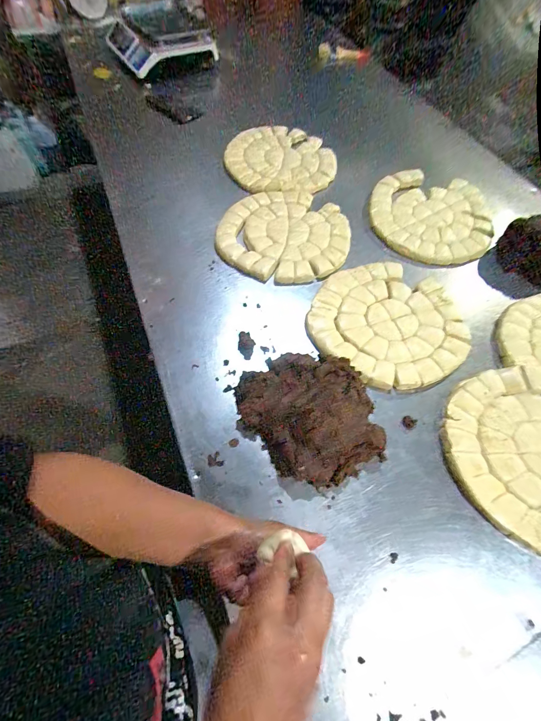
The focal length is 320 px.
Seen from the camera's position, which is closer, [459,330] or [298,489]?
[298,489]

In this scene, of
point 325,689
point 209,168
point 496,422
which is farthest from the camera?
point 209,168

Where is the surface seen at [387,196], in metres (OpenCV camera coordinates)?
(0.332, -0.466, 0.919)

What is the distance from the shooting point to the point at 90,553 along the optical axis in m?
0.328

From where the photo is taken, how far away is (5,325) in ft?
5.342

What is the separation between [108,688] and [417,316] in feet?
2.503

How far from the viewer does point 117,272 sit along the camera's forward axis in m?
1.027

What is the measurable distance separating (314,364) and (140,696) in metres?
0.470

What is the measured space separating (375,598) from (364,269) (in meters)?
0.654

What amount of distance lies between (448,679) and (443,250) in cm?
85.4

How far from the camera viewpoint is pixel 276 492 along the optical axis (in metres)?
0.557

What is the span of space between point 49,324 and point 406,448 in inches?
72.19

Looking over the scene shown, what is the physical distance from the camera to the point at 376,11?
1.096 m

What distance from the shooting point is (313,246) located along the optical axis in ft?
2.728

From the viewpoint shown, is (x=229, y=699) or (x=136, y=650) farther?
(x=136, y=650)

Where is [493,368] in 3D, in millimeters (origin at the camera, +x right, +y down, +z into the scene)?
(468, 17, 679)

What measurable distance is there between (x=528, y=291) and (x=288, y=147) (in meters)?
0.798

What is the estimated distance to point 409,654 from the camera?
0.459 m

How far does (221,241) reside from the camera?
81.7 cm

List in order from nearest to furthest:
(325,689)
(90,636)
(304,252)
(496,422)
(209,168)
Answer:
(90,636) → (325,689) → (496,422) → (304,252) → (209,168)

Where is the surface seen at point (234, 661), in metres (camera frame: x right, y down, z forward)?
(-0.025, 0.206, 0.222)

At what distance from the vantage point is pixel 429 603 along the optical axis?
48.8 cm
